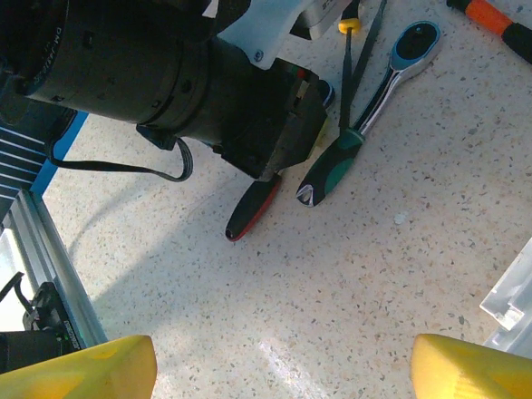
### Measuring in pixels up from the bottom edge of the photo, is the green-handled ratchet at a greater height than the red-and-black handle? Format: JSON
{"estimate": "yes"}

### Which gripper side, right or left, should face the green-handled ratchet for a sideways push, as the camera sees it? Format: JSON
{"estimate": "right"}

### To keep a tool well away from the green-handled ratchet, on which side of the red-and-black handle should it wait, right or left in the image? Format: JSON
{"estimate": "left"}

